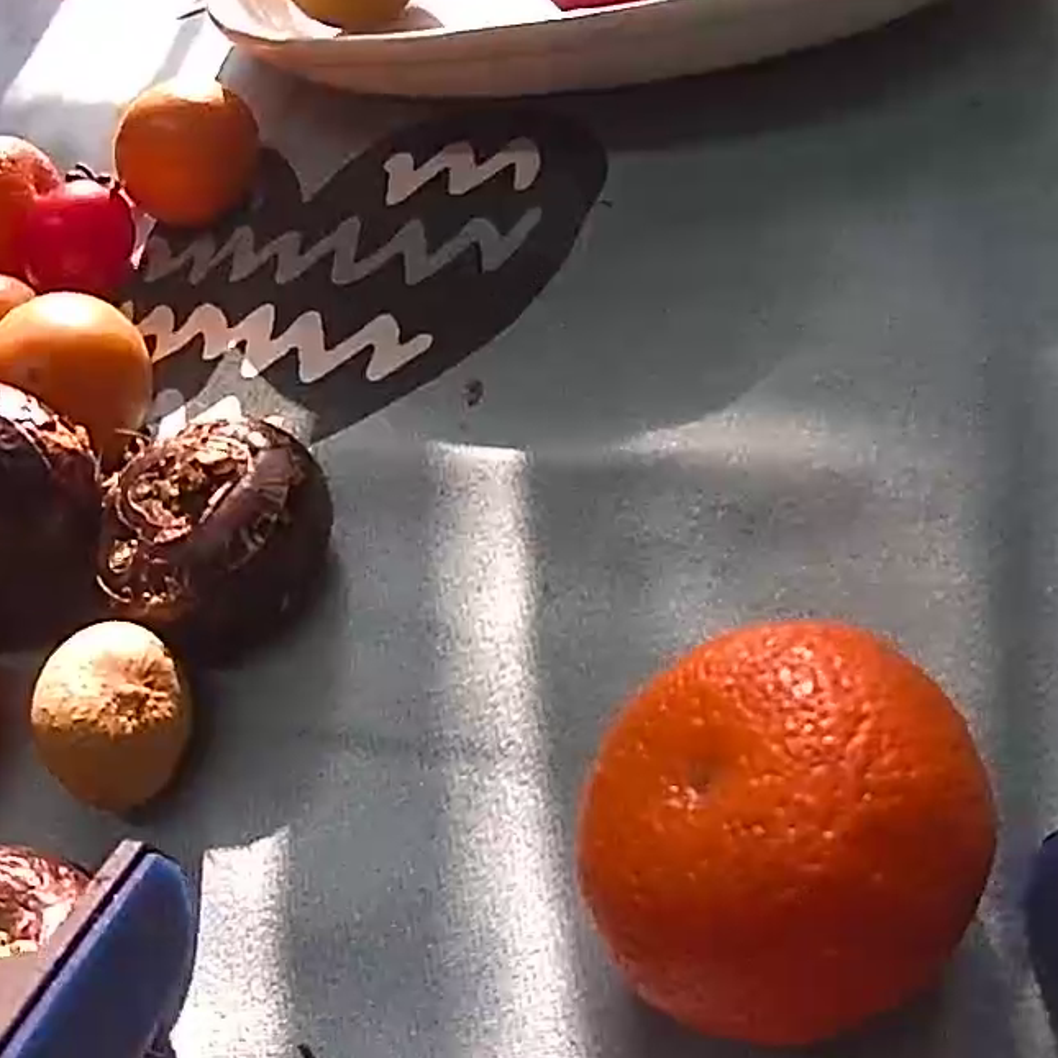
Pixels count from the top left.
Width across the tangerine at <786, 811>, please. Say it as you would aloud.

four centimetres

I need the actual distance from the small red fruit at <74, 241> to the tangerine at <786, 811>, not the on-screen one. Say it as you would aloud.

twenty-two centimetres

